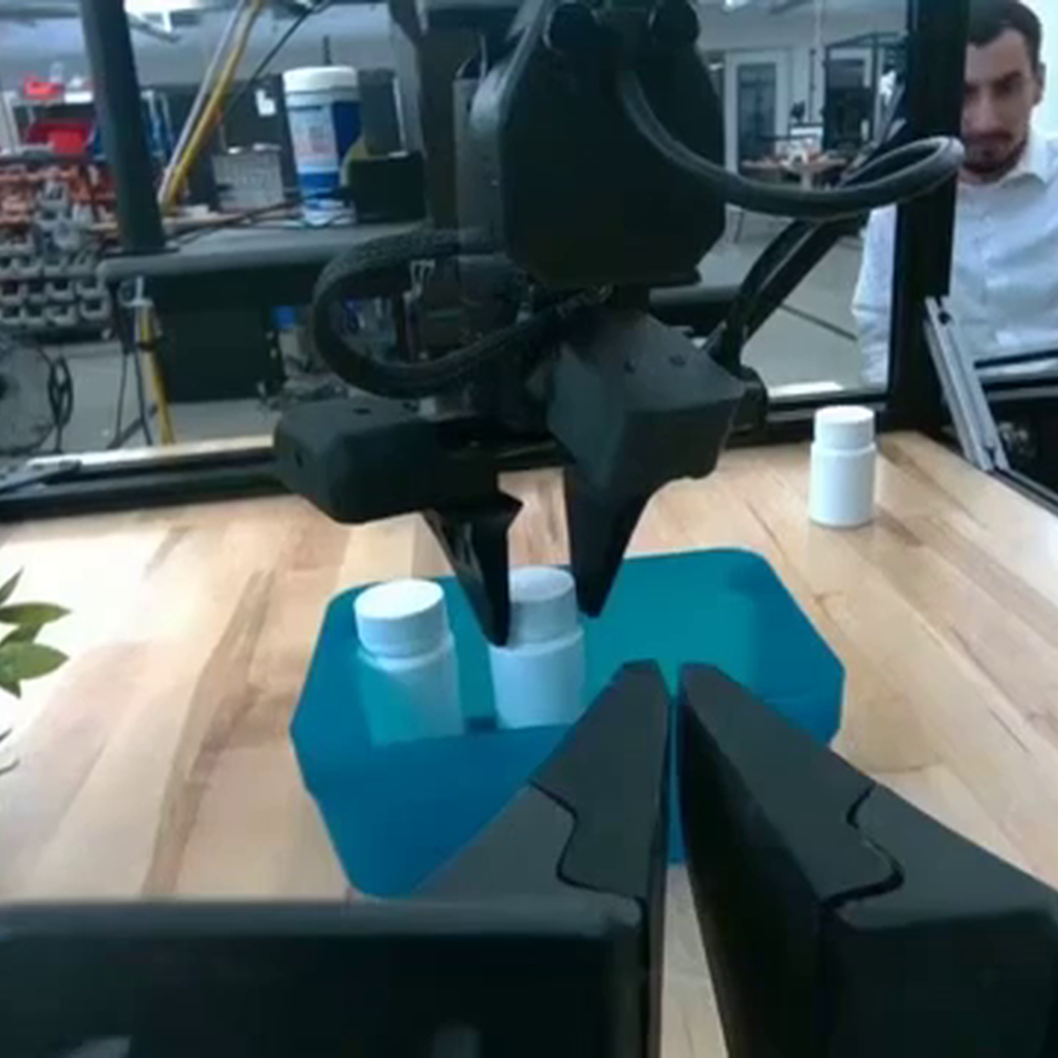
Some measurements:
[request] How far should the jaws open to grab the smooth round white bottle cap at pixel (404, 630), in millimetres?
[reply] 36 mm
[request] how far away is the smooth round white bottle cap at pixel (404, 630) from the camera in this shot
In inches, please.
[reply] 14.8 in
